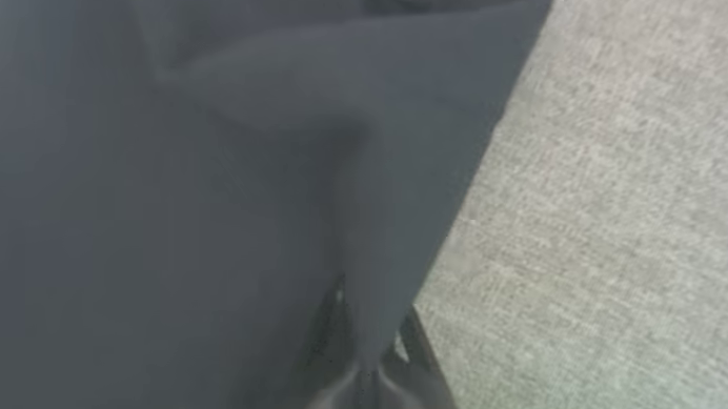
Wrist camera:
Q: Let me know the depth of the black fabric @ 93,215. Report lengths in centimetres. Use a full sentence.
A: The black fabric @ 93,215 is at a depth of 12.8 centimetres.
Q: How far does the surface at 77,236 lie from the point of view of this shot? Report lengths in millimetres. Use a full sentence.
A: The camera is separated from the surface at 77,236 by 128 millimetres.
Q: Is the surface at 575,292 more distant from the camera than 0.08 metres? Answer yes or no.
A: yes
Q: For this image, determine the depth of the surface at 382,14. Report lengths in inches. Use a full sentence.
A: The camera sees the surface at 382,14 at a depth of 5.2 inches.
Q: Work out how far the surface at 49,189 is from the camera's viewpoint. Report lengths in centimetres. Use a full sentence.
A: Relative to the camera, the surface at 49,189 sits at a depth of 13.0 centimetres.
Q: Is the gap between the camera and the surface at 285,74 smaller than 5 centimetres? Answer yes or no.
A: no
